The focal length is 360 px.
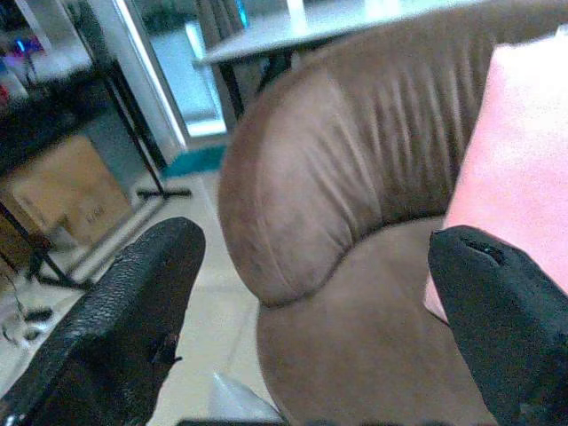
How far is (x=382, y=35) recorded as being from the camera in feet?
2.308

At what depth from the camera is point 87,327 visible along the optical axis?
0.193 ft

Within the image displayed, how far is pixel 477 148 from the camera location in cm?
47.0

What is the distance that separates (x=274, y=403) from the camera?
0.550 meters

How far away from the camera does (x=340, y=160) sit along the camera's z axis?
67.9 cm

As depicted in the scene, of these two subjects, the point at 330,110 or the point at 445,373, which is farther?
the point at 330,110

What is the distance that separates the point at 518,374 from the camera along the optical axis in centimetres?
6.5

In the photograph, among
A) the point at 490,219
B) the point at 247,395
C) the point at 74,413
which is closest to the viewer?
the point at 74,413

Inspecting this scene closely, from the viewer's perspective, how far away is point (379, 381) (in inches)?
19.18

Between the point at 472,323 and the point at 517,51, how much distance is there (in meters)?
0.527

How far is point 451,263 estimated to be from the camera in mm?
89

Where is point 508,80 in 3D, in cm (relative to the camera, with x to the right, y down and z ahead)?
(27.3, -16.4, 45.4)

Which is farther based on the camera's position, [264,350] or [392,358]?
[264,350]

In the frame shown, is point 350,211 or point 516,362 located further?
point 350,211

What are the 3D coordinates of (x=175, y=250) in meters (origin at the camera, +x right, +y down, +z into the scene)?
(-0.025, 0.009, 0.078)

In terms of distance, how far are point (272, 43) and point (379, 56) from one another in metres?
0.328

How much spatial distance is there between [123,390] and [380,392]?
0.483 metres

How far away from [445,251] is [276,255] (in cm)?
50.4

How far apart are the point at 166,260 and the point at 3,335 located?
5.704 ft

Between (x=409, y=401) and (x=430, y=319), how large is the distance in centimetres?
12.2

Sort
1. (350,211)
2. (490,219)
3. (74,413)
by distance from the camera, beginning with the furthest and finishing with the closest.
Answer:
1. (350,211)
2. (490,219)
3. (74,413)

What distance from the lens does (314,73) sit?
69.3cm

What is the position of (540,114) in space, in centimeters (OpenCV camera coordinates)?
(27.8, -10.7, 40.4)
